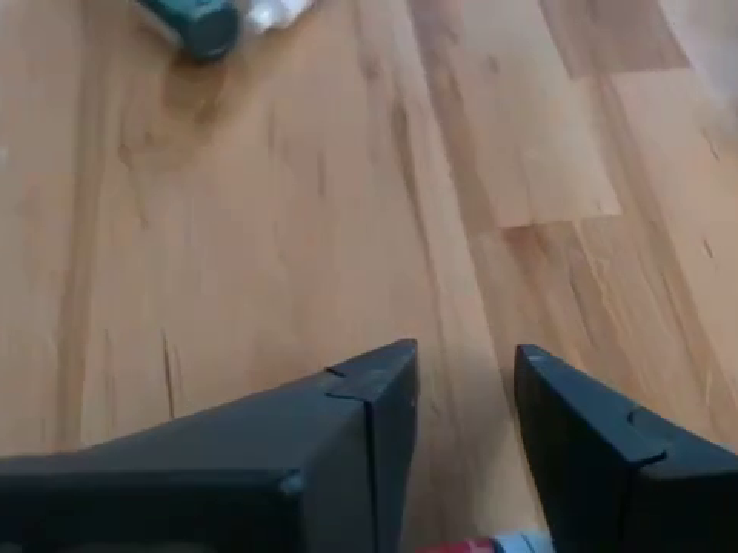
range to point column 737, row 143:
133 millimeters
camera-to-point column 418, row 57 distance:
156 millimeters
point column 438, row 369 camera range:
115 millimeters
point column 509, row 46 camera depth:
155 millimeters
point column 398, row 480 distance from lens:
81 millimeters
depth reading for point column 634, row 160:
134 millimeters
